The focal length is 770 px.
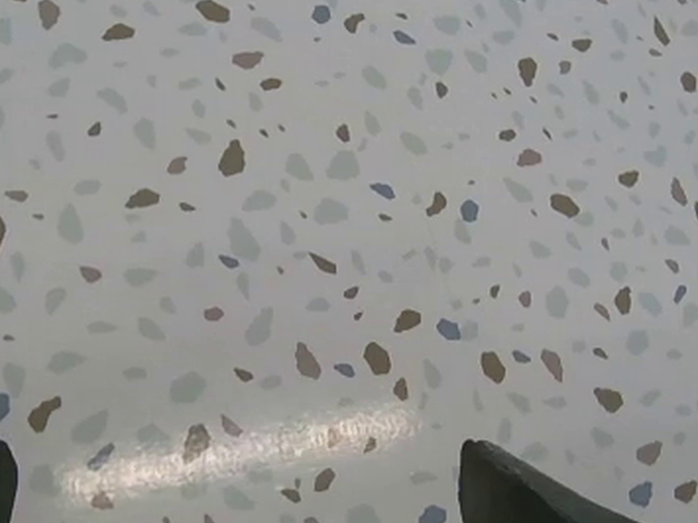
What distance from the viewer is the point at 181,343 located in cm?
38.3

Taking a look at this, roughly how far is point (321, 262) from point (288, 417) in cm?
9.2

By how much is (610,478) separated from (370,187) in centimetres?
21.7

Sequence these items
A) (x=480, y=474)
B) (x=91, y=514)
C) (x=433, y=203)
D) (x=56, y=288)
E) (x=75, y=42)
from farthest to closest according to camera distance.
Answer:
(x=433, y=203)
(x=75, y=42)
(x=56, y=288)
(x=91, y=514)
(x=480, y=474)

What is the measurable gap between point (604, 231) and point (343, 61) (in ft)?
0.656

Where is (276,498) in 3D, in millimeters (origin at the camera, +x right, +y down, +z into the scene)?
(-36, 117, 368)

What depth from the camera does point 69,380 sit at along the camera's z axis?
13.96 inches

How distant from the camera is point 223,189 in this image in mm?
427

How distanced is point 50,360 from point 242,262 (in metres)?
0.114

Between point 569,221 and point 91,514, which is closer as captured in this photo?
point 91,514

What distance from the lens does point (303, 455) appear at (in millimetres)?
382

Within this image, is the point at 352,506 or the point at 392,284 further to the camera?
the point at 392,284

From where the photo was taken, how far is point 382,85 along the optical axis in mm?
497

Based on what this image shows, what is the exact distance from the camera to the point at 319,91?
18.82 inches

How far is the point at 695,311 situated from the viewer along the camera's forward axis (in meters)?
0.516

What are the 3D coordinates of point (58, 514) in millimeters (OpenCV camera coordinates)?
(-132, 114, 329)

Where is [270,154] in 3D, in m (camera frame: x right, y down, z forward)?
(-0.046, -0.061, 0.447)

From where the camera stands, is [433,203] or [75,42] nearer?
[75,42]

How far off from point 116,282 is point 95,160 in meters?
0.071

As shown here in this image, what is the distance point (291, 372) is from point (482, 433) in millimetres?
113

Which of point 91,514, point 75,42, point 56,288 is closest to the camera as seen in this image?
point 91,514

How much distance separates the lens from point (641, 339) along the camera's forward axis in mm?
491

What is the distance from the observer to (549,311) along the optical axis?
1.554 feet
